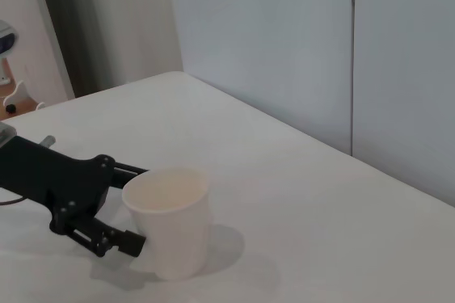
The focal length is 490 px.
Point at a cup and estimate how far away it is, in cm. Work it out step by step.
Position in the image: (166, 201)
Edges: (162, 170), (175, 280)
Size in the image = sqrt((175 - 162)^2 + (280 - 170)^2) = 111 px
Physical size ≈ 9.6 cm
Distance from the camera = focal length * physical size / size in the image = 490 * 9.6 / 111 = 42.4 cm
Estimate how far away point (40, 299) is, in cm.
41.7
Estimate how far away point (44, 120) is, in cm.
74.7
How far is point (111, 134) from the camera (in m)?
0.694
